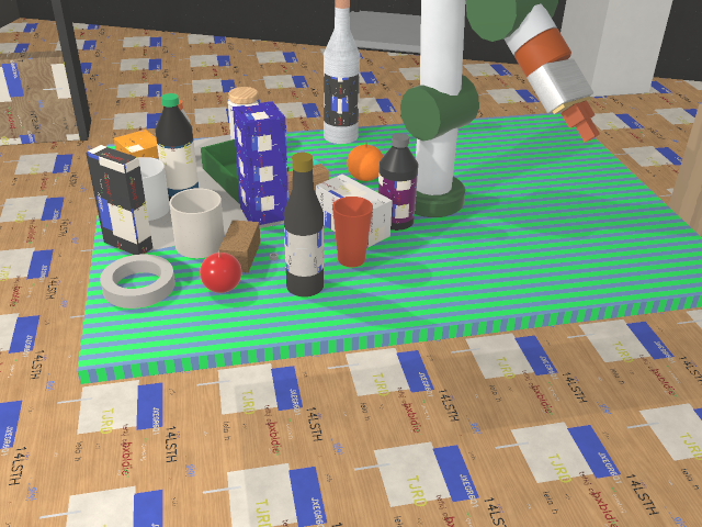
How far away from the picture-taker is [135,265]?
122.7cm

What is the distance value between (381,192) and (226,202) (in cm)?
30.4

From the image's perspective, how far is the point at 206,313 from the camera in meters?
1.16

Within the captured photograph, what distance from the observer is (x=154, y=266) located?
4.018ft

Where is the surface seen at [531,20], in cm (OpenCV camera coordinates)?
(26.4, -35.6, 110.4)

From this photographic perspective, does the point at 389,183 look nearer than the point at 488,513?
Yes

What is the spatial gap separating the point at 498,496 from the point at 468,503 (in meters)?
0.08

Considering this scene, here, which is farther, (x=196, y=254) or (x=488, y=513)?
(x=488, y=513)

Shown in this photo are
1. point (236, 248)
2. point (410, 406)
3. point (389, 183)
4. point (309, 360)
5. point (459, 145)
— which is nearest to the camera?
point (236, 248)

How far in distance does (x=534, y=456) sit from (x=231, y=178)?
108.8cm

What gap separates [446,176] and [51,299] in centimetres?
157.8

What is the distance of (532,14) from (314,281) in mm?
515

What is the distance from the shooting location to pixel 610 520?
1780 millimetres

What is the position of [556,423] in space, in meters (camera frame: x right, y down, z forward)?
(0.554, 0.430, 2.031)

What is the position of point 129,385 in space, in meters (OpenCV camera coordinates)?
(-0.621, 0.344, 2.116)

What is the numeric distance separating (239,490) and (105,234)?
0.82 meters

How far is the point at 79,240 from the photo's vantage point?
271.0cm

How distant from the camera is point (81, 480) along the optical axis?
6.061 ft

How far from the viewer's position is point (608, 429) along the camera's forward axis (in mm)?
2015

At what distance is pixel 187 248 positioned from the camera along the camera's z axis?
126.6 centimetres

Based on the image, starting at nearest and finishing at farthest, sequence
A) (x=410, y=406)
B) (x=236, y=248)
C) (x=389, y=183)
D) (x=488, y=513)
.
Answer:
(x=236, y=248) < (x=389, y=183) < (x=488, y=513) < (x=410, y=406)

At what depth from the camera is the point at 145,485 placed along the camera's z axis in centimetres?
183.8

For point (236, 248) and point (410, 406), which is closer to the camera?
point (236, 248)
